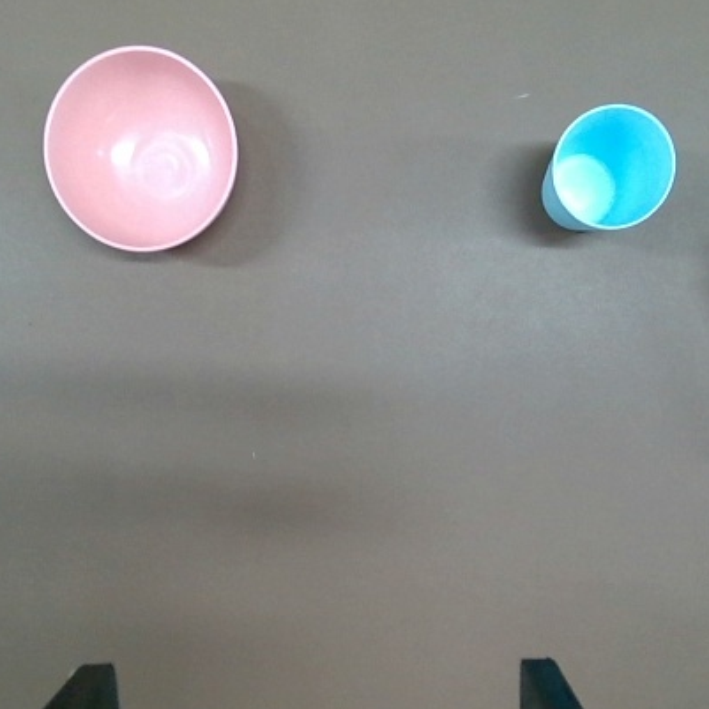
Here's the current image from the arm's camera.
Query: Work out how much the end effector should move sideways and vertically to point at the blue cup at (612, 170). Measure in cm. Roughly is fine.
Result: Right 19 cm / up 20 cm.
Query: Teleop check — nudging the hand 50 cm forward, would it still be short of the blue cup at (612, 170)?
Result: No.
